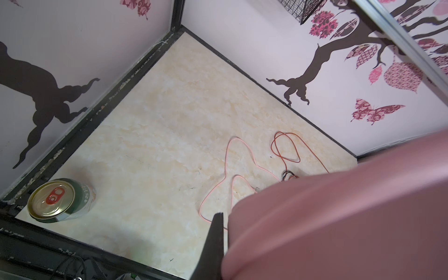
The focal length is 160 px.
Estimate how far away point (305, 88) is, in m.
0.74
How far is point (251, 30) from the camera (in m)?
0.62
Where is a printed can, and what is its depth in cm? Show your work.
Position in the image: (63, 199)
Edge pixels: (57, 179), (65, 219)
Span in pixels = √((65 - 57)² + (219 - 179)²) = 41 px
Actual span ≈ 6.3 cm
Distance from the camera = focal length × actual span / span in pixels = 160 × 6.3 / 41 = 24.6 cm
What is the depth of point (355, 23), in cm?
50.9
